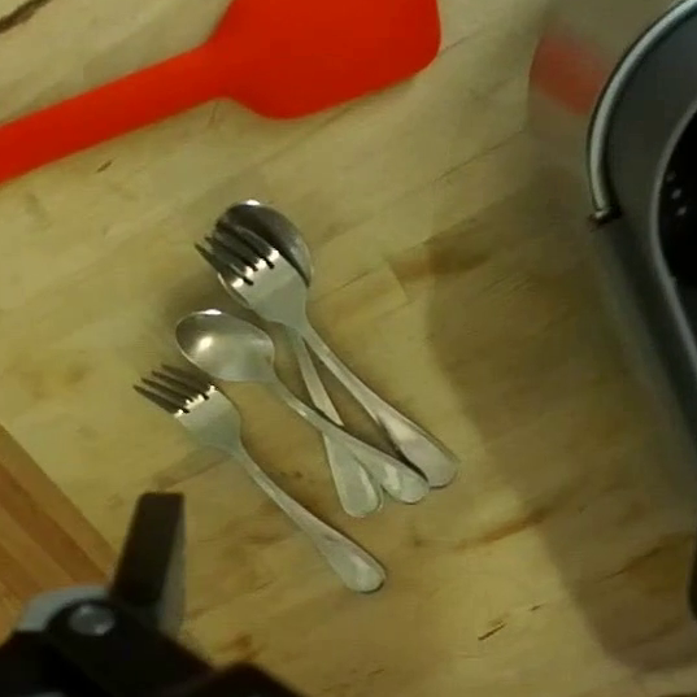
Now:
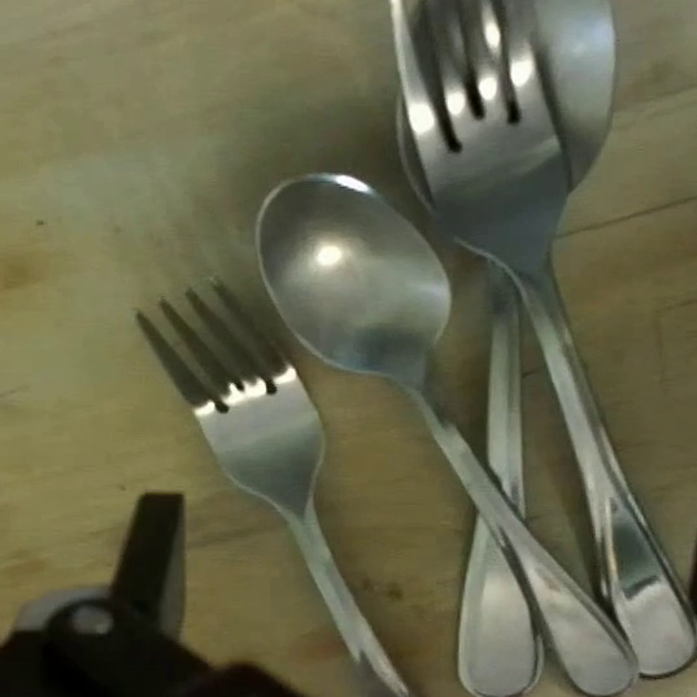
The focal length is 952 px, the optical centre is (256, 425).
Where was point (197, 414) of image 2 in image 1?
[176, 416]
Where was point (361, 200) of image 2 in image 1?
[216, 318]
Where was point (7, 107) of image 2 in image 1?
[56, 310]
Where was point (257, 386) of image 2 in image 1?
[199, 398]
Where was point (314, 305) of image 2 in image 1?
[211, 359]
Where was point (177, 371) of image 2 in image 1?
[159, 401]
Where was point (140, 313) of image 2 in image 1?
[135, 382]
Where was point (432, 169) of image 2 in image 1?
[243, 293]
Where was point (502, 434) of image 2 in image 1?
[318, 394]
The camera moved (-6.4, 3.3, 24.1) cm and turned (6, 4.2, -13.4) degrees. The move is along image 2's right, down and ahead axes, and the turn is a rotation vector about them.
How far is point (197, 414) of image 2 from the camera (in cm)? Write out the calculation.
In image 1: (176, 416)
Lens distortion: small
With the camera's turn undone = (176, 416) rotated by (-6, -4.2, 13.4) degrees = (98, 489)
Shift in x = 98 − 197 = -99 px
Pixels from centre = 98 − 256 = -158 px
Depth = (focal length × move right − pixels from centre × move ahead) / shift = (952 × (-6.4) − (-158) × 24.1) / (-99) = (-6092.8 − (-3807.8)) / (-99) = -2285 / (-99) = 23.1 cm
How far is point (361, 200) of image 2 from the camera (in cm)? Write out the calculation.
In image 1: (216, 318)
Lens distortion: small
With the camera's turn undone = (216, 318) rotated by (-6, -4.2, 13.4) degrees = (161, 403)
Shift in y = 403 − 200 = 203 px
Pixels from centre = 403 − 425 = -22 px
Depth = (focal length × move down − pixels from centre × move ahead) / shift = (952 × 3.3 − (-22) × 24.1) / 203 = (3141.6 − (-530.2)) / 203 = 3671.8 / 203 = 18.1 cm
